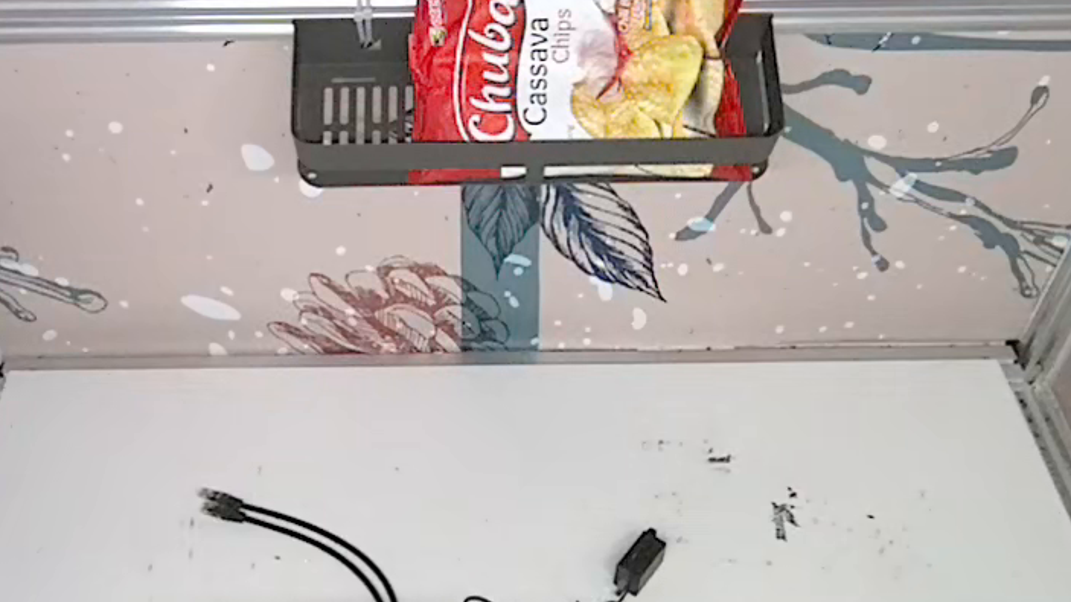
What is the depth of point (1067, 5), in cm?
95.9
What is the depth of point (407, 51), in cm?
91.7
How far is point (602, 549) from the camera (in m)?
1.071
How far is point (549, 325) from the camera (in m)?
1.278
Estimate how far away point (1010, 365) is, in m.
1.276
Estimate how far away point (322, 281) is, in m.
1.228
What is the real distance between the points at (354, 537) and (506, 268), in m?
0.354
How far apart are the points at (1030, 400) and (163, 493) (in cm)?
95.9
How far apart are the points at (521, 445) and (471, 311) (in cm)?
17.6
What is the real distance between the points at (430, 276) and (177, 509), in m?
0.376
